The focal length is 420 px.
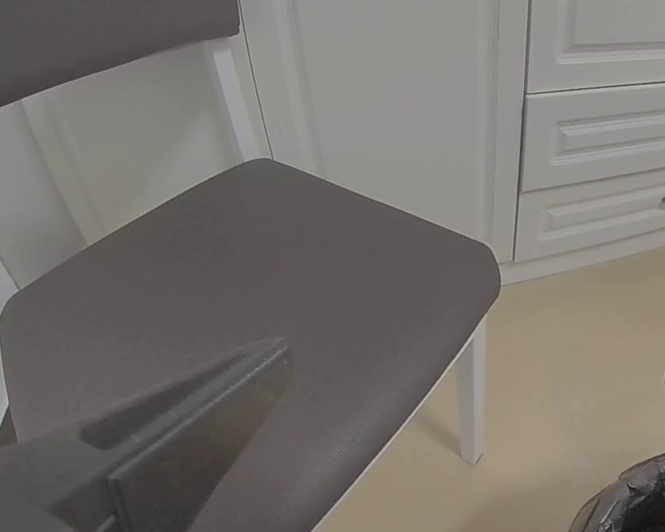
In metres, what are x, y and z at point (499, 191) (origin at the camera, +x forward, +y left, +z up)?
(0.676, -0.286, 0.124)

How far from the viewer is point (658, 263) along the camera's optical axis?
30.52 inches

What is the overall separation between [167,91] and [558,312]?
80.2cm

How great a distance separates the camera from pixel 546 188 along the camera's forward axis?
661 mm

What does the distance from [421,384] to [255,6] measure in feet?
1.591

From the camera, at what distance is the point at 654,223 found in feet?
2.403

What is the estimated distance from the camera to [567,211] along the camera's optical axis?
70.8 centimetres

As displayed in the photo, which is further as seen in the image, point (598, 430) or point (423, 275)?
point (598, 430)

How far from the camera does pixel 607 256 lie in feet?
2.658

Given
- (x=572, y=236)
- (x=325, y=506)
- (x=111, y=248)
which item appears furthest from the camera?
(x=572, y=236)

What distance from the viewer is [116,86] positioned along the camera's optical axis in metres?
0.570

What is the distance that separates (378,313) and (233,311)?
0.117 metres

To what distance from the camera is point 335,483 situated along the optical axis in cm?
24.9

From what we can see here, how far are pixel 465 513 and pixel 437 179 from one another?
52.4 cm

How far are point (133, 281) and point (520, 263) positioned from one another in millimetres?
702

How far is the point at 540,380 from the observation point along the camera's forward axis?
27.16 inches

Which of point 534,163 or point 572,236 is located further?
point 572,236

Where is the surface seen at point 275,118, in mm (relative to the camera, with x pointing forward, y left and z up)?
(597, 91, 209)

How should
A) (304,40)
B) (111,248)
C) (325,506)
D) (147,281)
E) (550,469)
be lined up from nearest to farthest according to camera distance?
(325,506)
(147,281)
(111,248)
(304,40)
(550,469)

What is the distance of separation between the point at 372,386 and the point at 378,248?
13.5 centimetres

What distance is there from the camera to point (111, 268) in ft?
1.388

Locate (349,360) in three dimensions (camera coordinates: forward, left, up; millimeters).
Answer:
(300, -10, -65)

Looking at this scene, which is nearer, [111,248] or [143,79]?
[111,248]
